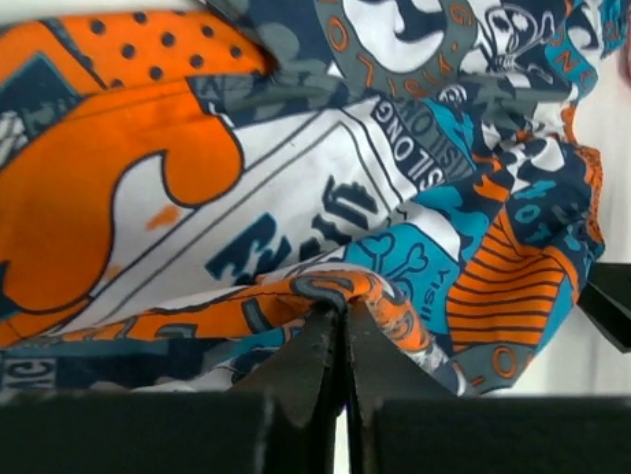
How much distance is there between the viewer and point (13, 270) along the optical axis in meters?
0.225

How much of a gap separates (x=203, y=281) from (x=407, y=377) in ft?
0.650

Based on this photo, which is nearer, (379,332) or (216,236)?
(379,332)

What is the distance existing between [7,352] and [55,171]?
0.076 metres

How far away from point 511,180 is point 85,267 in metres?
0.306

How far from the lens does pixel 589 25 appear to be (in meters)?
0.452

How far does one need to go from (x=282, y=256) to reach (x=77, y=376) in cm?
11.1

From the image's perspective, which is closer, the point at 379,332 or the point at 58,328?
the point at 379,332

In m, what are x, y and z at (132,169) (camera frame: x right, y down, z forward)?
(-0.084, -0.031, 0.249)

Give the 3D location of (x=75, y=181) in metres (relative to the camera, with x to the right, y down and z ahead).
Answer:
(-0.103, -0.024, 0.235)

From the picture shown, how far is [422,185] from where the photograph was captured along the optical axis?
327 mm

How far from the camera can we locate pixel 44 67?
0.742 ft

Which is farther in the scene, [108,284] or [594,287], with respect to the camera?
[594,287]

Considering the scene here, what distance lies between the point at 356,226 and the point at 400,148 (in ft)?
0.183

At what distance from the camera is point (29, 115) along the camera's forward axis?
0.225 meters

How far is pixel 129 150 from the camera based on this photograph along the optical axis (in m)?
0.247

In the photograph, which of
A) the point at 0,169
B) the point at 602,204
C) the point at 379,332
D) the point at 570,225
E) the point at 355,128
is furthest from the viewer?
the point at 602,204

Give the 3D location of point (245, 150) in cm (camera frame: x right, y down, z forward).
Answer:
(-3.5, -4.5, 27.6)

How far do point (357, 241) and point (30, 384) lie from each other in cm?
17.1

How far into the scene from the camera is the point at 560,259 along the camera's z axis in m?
0.400

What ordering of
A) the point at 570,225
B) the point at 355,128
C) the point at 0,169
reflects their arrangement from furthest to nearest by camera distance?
the point at 570,225 → the point at 355,128 → the point at 0,169

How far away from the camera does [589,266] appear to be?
0.421 m

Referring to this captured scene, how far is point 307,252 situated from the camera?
0.293 meters
